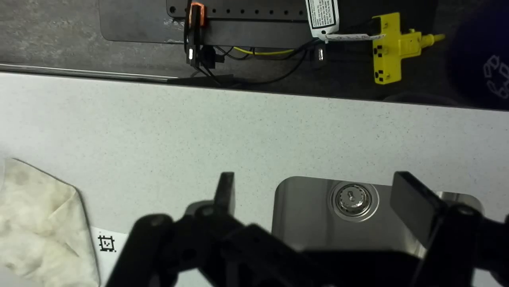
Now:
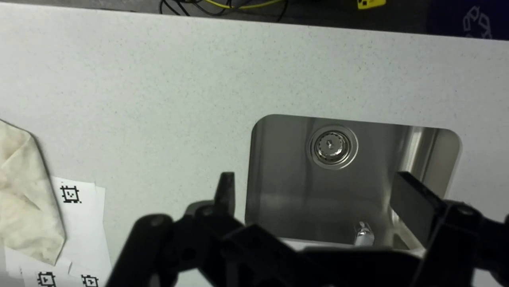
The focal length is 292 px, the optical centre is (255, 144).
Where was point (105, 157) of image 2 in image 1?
[140, 210]
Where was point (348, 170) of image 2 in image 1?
[370, 221]
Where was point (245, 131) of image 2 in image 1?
[269, 191]
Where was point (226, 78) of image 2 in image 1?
[252, 143]
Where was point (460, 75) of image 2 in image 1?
[478, 144]
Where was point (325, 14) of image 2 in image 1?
[345, 58]
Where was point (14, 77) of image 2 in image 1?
[65, 140]
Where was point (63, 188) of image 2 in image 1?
[100, 237]
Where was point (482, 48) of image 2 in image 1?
[498, 119]
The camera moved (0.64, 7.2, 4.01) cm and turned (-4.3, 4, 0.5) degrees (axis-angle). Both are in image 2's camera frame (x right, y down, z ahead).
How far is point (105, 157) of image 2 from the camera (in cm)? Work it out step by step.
Match in image 1: (140, 210)
Lens distortion: small
With the camera's turn undone = (140, 210) rotated by (4.3, -4, -0.5) degrees = (118, 190)
Disparity in y = 190 − 157 = 33 px
Pixels from centre = 190 − 144 = 46 px
Depth = (focal length × move down − pixels from centre × move ahead) ÷ disparity = (292 × 7.2 − 46 × 4.01) ÷ 33 = (2102.4 − 184.46) ÷ 33 = 1917.94 ÷ 33 = 58.1 cm
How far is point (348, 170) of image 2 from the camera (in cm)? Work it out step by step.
Match in image 1: (370, 221)
Lens distortion: small
With the camera's turn undone = (370, 221) rotated by (4.3, -4, -0.5) degrees = (346, 196)
Disparity in y = 196 − 170 = 26 px
Pixels from centre = 196 − 144 = 52 px
Depth = (focal length × move down − pixels from centre × move ahead) ÷ disparity = (292 × 7.2 − 52 × 4.01) ÷ 26 = (2102.4 − 208.52) ÷ 26 = 1893.88 ÷ 26 = 72.8 cm
